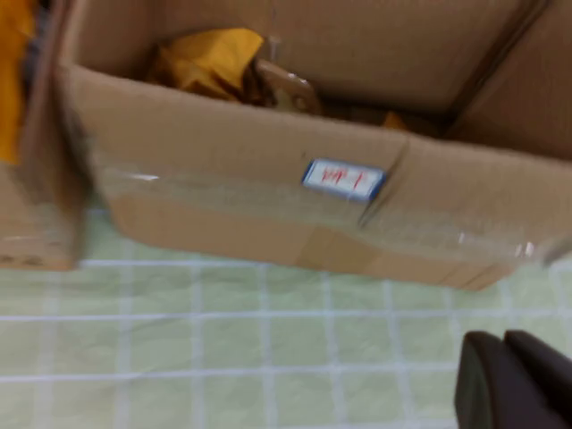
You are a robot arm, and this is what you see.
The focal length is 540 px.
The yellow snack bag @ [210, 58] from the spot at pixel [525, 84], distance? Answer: approximately 21.8 cm
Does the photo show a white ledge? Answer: no
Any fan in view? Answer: no
